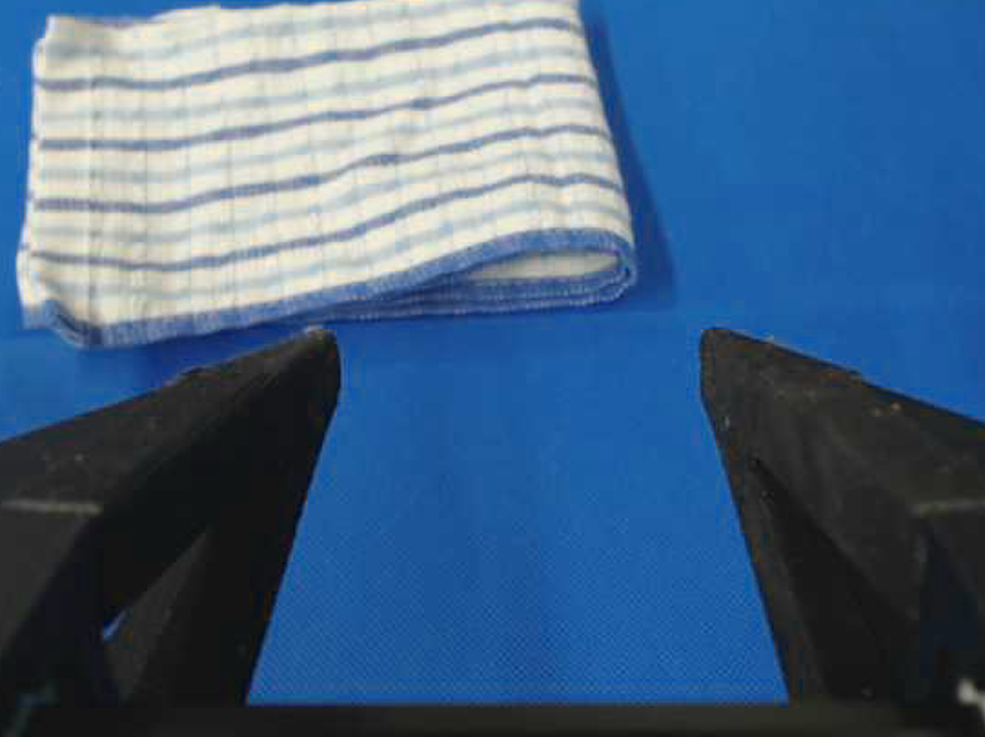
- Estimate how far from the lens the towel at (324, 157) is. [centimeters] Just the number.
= 38.1
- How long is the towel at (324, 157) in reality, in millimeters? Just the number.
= 183
